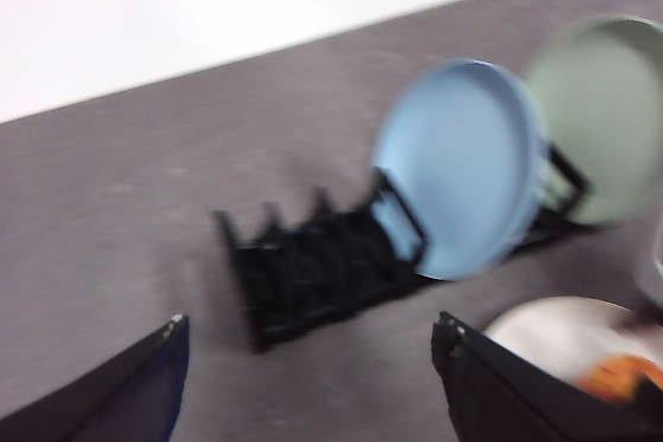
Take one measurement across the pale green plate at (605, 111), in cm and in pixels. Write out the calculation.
Physical size ≈ 18.0 cm
Edge pixels: (591, 23), (647, 200)
Size in pixels = sqrt((647 - 591)^2 + (200 - 23)^2) = 186 px
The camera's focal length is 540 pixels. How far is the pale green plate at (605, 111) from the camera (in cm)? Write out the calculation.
Distance = focal length * physical size / size in pixels = 540 * 18.0 / 186 = 52.3 cm
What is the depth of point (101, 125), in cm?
73.4
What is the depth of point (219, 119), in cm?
72.7
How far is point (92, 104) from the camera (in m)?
0.766
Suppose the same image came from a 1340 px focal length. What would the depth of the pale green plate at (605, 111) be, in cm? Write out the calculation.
Distance = focal length * physical size / size in pixels = 1340 * 18.0 / 186 = 129.7 cm
